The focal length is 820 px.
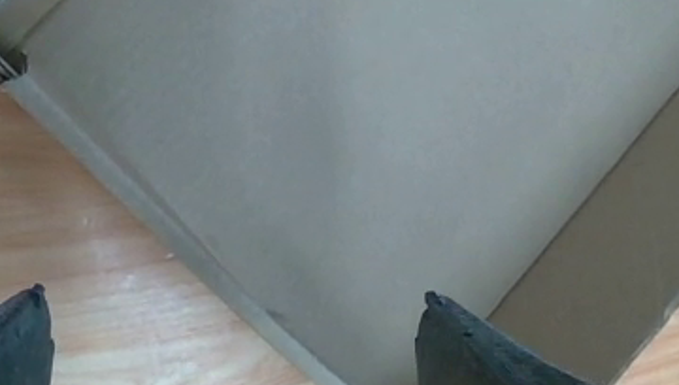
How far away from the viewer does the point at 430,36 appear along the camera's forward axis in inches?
10.71

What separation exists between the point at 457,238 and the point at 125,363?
0.398 feet

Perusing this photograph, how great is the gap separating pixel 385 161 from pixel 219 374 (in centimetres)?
8.7

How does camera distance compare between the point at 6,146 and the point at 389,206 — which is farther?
the point at 389,206

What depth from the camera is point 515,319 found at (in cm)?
29.1

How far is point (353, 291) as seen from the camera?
0.27m

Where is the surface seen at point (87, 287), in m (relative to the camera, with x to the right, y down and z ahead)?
(-0.073, 0.028, 0.229)

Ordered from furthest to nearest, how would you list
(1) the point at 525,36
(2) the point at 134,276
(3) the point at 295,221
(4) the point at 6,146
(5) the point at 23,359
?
1. (1) the point at 525,36
2. (3) the point at 295,221
3. (2) the point at 134,276
4. (4) the point at 6,146
5. (5) the point at 23,359

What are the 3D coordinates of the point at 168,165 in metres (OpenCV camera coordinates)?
(-0.050, -0.008, 0.234)

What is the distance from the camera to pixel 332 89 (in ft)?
0.84

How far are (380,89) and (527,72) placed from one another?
0.06m

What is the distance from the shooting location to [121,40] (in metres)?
0.22

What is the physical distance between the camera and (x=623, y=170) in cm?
31.3

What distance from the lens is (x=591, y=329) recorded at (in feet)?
0.89

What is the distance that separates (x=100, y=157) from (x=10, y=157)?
0.97 inches

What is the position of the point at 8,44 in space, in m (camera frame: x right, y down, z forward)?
(-0.087, -0.039, 0.207)

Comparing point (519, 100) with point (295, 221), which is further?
point (519, 100)

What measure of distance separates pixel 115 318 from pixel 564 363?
5.57 inches

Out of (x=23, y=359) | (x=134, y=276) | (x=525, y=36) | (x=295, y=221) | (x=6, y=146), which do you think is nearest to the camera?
(x=23, y=359)

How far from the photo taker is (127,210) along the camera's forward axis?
0.23m

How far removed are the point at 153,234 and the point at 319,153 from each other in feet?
0.19

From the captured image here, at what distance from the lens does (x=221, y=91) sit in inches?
9.44

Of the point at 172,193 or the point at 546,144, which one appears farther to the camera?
the point at 546,144
